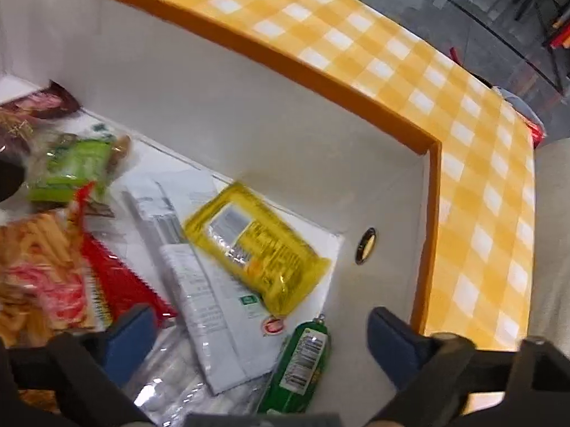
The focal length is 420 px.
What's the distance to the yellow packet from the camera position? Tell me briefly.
About 23.6 cm from the camera.
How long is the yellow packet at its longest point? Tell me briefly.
Roughly 7.8 cm at its longest.
